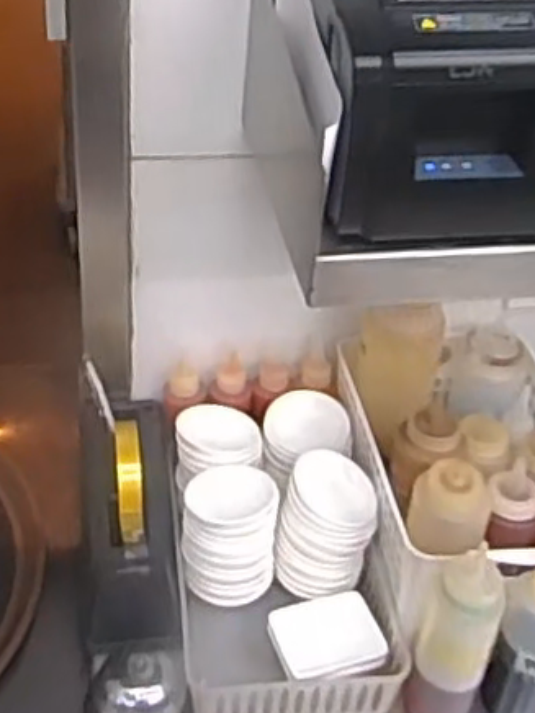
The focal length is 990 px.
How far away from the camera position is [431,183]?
56.5cm

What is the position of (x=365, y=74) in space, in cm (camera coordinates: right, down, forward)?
(5.2, -15.0, 51.6)

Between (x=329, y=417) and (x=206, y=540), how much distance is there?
0.505ft

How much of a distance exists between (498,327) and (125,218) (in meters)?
0.35

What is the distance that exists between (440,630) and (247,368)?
299 millimetres

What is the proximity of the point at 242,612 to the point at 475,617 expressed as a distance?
0.688 feet

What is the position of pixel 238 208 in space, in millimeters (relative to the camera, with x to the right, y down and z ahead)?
(-25, -127, 833)

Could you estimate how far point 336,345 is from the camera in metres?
0.94

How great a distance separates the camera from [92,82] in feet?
2.38

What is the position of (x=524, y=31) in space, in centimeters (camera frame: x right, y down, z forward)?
(14.0, -17.7, 53.1)

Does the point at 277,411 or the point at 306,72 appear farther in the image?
the point at 277,411

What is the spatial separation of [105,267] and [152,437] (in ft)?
0.54

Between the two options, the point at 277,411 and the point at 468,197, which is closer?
the point at 468,197

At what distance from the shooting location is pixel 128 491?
2.701 feet

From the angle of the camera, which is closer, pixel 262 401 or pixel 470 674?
pixel 470 674

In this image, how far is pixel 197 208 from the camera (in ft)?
2.72

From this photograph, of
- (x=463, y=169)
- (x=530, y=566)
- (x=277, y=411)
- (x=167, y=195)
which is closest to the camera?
(x=463, y=169)

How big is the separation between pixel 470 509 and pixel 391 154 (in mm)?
310

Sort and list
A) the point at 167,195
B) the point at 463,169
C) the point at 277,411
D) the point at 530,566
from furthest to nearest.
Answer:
1. the point at 277,411
2. the point at 167,195
3. the point at 530,566
4. the point at 463,169

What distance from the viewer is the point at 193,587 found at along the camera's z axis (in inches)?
32.94

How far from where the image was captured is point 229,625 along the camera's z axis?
2.728 feet

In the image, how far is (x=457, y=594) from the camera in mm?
708

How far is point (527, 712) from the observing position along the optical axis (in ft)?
2.64
